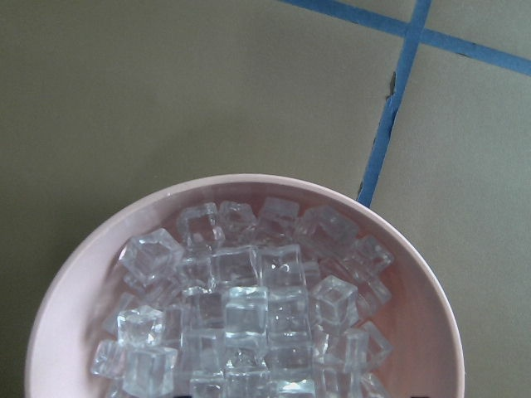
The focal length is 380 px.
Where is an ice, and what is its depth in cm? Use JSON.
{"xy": [150, 256], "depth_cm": 20.5}
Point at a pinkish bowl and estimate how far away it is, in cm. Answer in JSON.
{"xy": [425, 366], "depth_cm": 20.2}
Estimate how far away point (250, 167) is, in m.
0.266
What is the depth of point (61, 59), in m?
0.256
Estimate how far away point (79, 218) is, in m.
0.266
